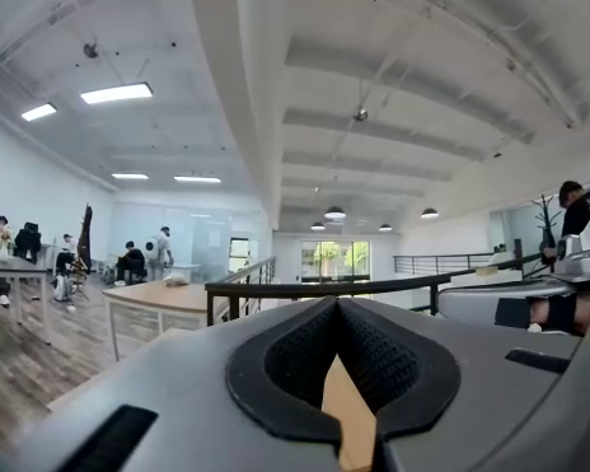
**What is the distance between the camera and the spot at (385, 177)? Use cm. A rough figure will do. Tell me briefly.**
In this image, the depth of the spot at (385, 177) is roughly 520 cm.

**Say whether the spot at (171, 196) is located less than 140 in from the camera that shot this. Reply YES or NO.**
NO

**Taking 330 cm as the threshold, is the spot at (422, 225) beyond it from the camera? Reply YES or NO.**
YES

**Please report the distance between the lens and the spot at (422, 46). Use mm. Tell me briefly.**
Measured from the camera, the spot at (422, 46) is 1315 mm away.

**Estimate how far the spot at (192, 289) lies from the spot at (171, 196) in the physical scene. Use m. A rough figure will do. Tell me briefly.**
The spot at (171, 196) and the spot at (192, 289) are 4.68 m apart.

